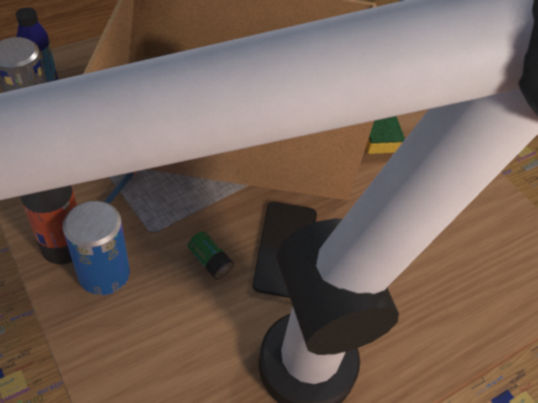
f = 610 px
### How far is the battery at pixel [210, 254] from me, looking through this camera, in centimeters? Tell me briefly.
79.7 centimeters or so.

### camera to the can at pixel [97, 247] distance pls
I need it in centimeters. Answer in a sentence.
The can at pixel [97, 247] sits about 69.1 centimeters away.

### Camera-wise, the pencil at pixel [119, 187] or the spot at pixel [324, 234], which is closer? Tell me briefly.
Going with the spot at pixel [324, 234].

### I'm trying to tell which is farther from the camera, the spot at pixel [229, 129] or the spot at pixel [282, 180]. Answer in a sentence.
The spot at pixel [282, 180] is the more distant one.

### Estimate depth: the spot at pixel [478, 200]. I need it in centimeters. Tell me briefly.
Around 94.0 centimeters.

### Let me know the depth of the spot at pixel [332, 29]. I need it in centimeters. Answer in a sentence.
It's roughly 37.0 centimeters from the lens.

